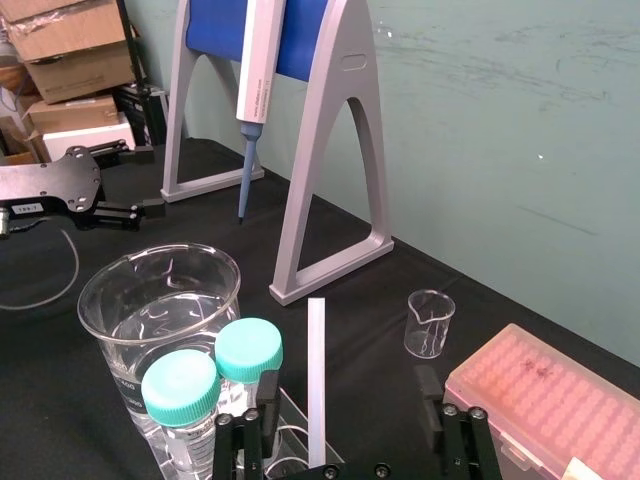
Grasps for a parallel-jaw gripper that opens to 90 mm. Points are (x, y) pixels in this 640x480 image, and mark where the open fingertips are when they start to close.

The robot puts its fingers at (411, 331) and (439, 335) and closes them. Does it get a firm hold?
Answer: No

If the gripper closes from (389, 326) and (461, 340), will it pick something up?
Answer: Yes

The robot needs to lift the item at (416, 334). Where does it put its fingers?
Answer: [[392, 320], [459, 338]]

